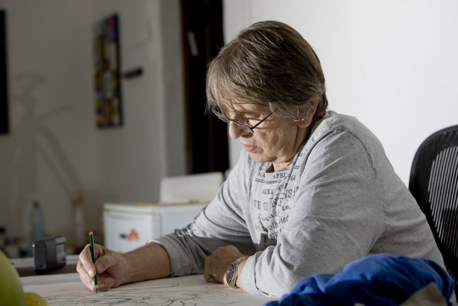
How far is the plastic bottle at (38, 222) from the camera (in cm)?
464.1
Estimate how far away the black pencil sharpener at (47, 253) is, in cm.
143.8
